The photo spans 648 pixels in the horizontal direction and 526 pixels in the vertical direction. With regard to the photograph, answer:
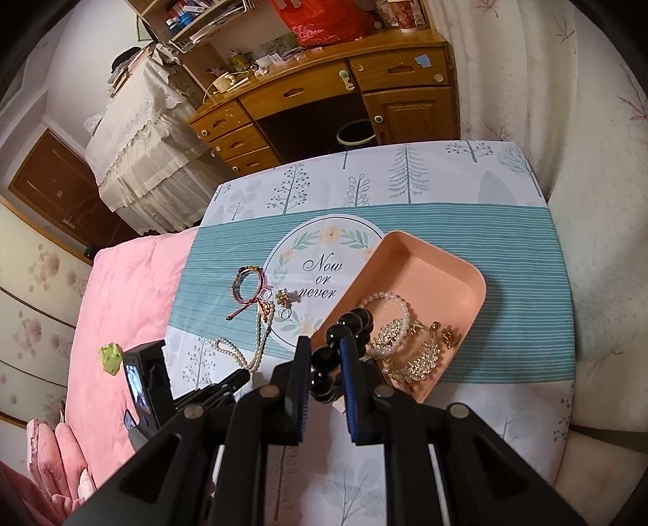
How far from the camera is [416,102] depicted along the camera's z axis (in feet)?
2.27

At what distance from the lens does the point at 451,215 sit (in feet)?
0.96

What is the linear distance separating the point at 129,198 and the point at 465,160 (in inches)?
83.73

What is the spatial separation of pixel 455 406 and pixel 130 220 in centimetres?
263.0

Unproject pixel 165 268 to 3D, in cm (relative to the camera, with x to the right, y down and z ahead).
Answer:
(-56.4, -3.9, 74.3)

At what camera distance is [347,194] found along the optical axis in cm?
37.5

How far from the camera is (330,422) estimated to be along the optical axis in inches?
9.88

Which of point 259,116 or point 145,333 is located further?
point 259,116

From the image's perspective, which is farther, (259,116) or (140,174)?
(140,174)

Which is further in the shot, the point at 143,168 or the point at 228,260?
the point at 143,168

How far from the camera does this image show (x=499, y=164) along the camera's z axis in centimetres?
28.8

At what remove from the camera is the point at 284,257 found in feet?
1.22

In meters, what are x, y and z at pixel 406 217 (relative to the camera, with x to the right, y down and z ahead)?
(0.111, -0.084, 0.318)

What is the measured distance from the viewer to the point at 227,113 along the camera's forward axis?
2.858ft

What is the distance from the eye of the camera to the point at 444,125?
73.9 centimetres

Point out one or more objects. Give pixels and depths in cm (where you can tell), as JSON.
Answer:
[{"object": "wooden desk", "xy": [324, 93], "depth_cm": 74.4}, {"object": "peach tray", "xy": [446, 279], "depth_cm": 26.3}, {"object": "pink quilt", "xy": [122, 304], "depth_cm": 82.1}, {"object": "black bead bracelet", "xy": [344, 332]}, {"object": "pearl bracelet", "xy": [385, 304]}]

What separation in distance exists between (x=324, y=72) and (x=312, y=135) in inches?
24.19

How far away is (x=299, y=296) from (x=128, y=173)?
171.9 cm
